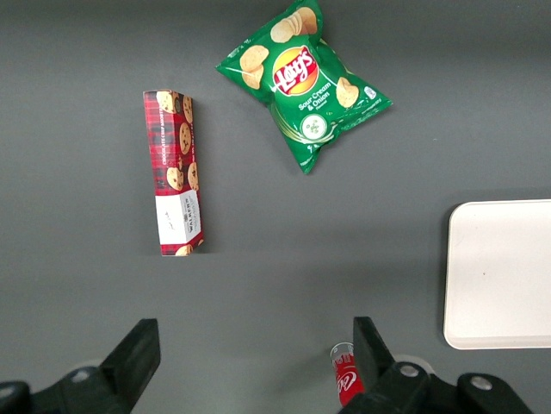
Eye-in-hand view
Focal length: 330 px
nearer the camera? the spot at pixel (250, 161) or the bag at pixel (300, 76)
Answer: The bag at pixel (300, 76) is nearer the lens.
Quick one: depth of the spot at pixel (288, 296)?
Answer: 0.589 meters from the camera.
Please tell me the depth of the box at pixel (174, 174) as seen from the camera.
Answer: Approximately 0.470 meters.
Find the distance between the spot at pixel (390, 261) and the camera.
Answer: Roughly 0.575 meters from the viewpoint.
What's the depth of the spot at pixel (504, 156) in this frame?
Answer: Its depth is about 0.540 meters.
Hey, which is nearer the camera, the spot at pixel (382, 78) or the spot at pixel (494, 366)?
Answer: The spot at pixel (382, 78) is in front.
